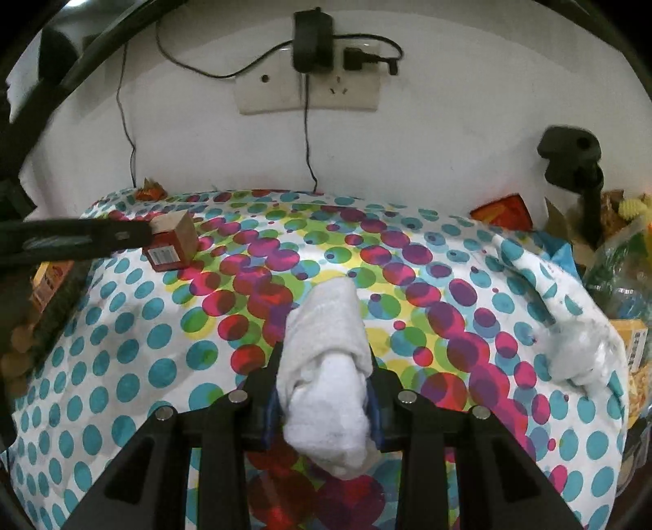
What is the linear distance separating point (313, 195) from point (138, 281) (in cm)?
23.3

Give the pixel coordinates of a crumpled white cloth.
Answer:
(578, 359)

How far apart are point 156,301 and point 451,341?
24.2cm

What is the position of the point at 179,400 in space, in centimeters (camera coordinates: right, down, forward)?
(-9.1, 7.6, 12.7)

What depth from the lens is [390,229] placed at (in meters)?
0.251

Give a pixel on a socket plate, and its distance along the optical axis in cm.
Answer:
(309, 92), 22.0 cm

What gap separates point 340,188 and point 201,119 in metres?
0.226

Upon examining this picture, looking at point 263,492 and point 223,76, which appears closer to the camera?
point 263,492

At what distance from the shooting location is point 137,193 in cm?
36.2

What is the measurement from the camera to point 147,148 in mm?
315

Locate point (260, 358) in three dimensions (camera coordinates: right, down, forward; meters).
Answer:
(-0.039, 0.049, 0.152)

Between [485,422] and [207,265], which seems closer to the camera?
[485,422]

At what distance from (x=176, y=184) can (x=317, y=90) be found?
0.289m

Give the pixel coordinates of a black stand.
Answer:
(575, 162)

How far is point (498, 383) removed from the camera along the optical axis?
0.125m

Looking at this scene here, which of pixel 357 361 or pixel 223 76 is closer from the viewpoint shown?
pixel 357 361

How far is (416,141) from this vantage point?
0.236m

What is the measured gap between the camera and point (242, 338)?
0.535 ft

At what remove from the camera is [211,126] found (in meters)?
0.276

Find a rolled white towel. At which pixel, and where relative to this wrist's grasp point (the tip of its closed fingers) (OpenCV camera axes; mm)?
(326,367), offset (0, -8, -48)

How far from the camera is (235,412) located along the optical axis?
0.067 metres
